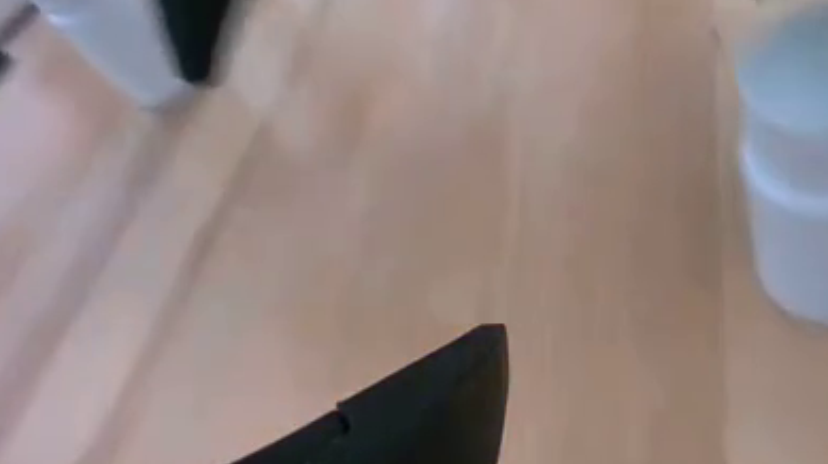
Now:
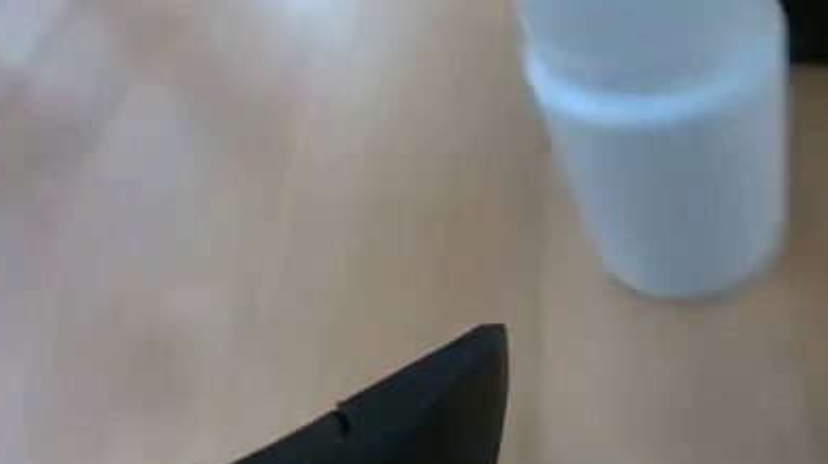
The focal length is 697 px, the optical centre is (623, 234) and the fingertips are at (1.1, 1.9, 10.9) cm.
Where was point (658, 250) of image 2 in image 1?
[815, 291]
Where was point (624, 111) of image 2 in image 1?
[810, 203]
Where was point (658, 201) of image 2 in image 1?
[822, 259]
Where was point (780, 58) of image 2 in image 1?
out of view
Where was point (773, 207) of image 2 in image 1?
out of view
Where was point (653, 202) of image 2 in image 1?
[818, 260]
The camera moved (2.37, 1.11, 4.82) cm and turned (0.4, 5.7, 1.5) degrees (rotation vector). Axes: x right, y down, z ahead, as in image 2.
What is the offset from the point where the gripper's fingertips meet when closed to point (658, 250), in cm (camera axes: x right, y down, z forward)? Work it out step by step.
Same point in image 1: (815, 291)
Lens distortion: small
Corrected for the turn = (815, 291) rotated by (-0.4, -5.7, -1.5) degrees = (744, 291)
Parallax in x = 744 - 658 = 86 px
Pixels from centre = 744 - 623 = 121 px
Depth = (focal length × move right - pixels from centre × move ahead) / parallax = (697 × 2.37 - 121 × 4.82) / 86 = (1651.89 - 583.22) / 86 = 1068.67 / 86 = 12.4 cm
Right of the camera = (x - centre x) × depth / focal length = (658 - 623) × 12.4 / 697 = 0.6 cm
Down from the camera = (y - centre y) × depth / focal length = (250 - 234) × 12.4 / 697 = 0.3 cm
From the fingertips = (right, down, depth) - fingertips = (0.6, 0.3, 12.4) - (1.1, 1.9, 10.9) = (-0.5, -1.6, 1.5) cm
Between the fingers? no
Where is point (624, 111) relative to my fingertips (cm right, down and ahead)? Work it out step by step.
Same point in image 1: (810, 203)
Lens distortion: small
Corrected for the turn = (810, 203) rotated by (-0.4, -5.7, -1.5) degrees = (737, 205)
Parallax in x = 737 - 624 = 113 px
Pixels from centre = 737 - 623 = 114 px
Depth = (focal length × move right - pixels from centre × move ahead) / parallax = (697 × 2.37 - 114 × 4.82) / 113 = (1651.89 - 549.48) / 113 = 1102.41 / 113 = 9.8 cm
Right of the camera = (x - centre x) × depth / focal length = (624 - 623) × 9.8 / 697 = 0.0 cm
Down from the camera = (y - centre y) × depth / focal length = (111 - 234) × 9.8 / 697 = -1.7 cm
From the fingertips = (right, down, depth) - fingertips = (0.0, -1.7, 9.8) - (1.1, 1.9, 10.9) = (-1.1, -3.6, -1.1) cm
Between the fingers? no
